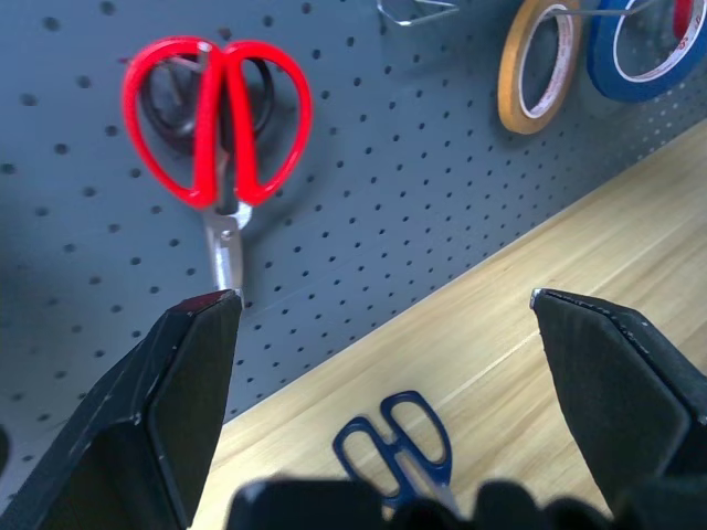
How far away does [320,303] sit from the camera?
1.138ft

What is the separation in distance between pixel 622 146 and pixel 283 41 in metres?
0.417

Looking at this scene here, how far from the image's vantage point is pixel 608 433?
7.8 cm

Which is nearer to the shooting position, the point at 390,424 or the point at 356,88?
the point at 356,88

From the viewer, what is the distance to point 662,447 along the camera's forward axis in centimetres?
6.5

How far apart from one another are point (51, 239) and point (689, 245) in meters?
0.521

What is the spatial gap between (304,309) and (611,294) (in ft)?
0.905

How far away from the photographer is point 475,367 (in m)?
0.363

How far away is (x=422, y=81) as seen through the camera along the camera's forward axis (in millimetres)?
285

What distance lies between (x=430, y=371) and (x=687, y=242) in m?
0.293

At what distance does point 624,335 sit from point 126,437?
0.081 meters

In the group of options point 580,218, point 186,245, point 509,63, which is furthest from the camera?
point 580,218

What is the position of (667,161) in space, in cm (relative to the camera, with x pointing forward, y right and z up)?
(52.0, 38.1, 13.1)

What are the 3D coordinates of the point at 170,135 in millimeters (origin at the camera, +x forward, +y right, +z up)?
(202, -84, 63)

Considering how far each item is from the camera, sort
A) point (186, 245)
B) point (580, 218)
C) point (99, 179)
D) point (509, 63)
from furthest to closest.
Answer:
point (580, 218) > point (509, 63) > point (186, 245) > point (99, 179)

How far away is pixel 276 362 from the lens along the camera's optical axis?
36.0 centimetres

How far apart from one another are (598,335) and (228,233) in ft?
0.645

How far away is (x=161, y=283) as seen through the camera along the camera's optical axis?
0.265 meters

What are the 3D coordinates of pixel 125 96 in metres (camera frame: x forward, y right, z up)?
(0.182, -0.095, 0.073)

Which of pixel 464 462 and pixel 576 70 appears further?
pixel 576 70

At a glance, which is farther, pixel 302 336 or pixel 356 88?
pixel 302 336

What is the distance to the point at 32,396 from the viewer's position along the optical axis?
26.4cm

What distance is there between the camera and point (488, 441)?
32.0 centimetres
